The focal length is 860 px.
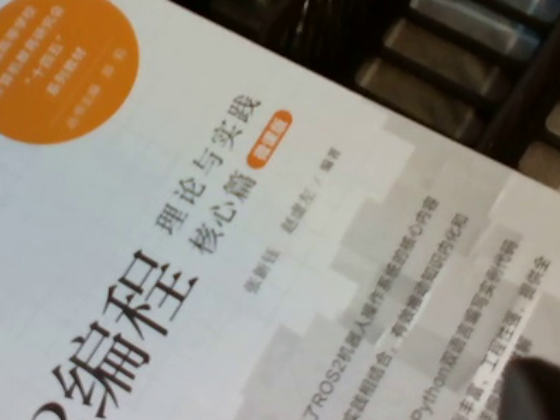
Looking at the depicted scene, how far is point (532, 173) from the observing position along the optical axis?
14.72 inches

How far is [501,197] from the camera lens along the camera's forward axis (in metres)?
0.225

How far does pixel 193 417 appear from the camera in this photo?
210mm

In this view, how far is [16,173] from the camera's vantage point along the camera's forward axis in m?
0.232

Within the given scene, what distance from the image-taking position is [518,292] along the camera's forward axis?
0.715 ft

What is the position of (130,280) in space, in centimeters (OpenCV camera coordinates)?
(-3.9, 1.8, 22.2)

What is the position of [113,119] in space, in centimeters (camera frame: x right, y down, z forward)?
(-4.6, -2.5, 23.6)

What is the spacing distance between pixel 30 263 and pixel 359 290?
0.284ft

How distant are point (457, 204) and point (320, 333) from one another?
49mm

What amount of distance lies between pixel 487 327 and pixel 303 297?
45 mm

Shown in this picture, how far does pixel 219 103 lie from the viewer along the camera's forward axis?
236 mm

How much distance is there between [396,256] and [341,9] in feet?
0.500

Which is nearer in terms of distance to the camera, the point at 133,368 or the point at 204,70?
the point at 133,368

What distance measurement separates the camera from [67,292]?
0.221 m

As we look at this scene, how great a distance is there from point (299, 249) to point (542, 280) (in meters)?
0.060

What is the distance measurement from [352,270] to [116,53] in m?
0.092

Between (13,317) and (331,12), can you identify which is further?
(331,12)

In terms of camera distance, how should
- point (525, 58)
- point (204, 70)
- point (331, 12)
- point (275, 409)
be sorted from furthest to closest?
1. point (525, 58)
2. point (331, 12)
3. point (204, 70)
4. point (275, 409)

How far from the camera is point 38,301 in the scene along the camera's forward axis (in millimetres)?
221

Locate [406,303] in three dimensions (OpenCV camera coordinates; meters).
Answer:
(0.031, 0.023, 0.218)

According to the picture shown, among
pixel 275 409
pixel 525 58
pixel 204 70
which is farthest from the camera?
pixel 525 58

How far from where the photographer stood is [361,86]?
0.391 m

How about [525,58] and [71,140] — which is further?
[525,58]
